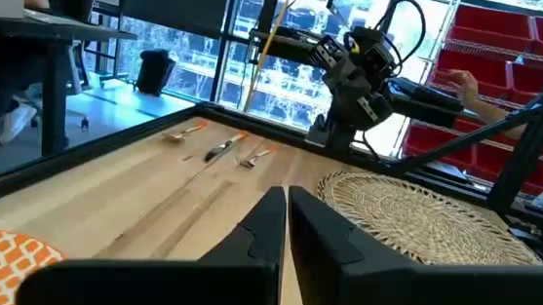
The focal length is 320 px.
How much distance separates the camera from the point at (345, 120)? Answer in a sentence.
The scene depth at the point at (345, 120) is 0.694 m.
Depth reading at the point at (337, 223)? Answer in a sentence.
In camera coordinates, the point at (337, 223) has a depth of 0.076 m.
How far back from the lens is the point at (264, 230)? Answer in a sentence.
From the viewpoint of this photo, the point at (264, 230) is 0.071 m away.
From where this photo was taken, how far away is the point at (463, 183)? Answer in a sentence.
From where the picture was taken, the point at (463, 183) is about 0.796 m away.
